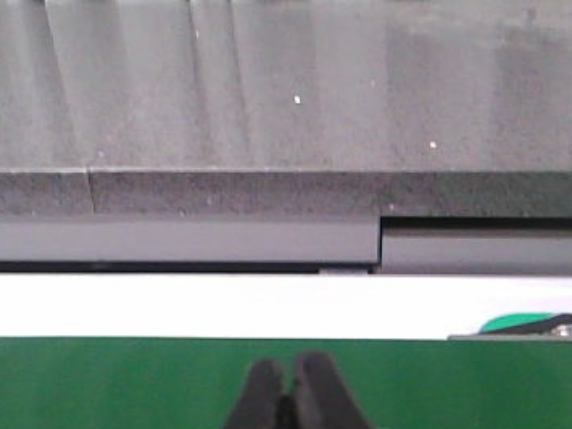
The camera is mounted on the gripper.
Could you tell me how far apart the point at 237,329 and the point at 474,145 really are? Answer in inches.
~9.2 in
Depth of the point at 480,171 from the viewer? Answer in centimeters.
Close to 57.7 cm.
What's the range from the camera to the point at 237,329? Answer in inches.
22.3 in.
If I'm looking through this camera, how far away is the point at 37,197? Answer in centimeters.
Maybe 60.6 cm.
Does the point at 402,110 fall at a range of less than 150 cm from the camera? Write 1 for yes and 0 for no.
1
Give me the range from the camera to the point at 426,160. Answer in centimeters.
It's 59.5 cm away.
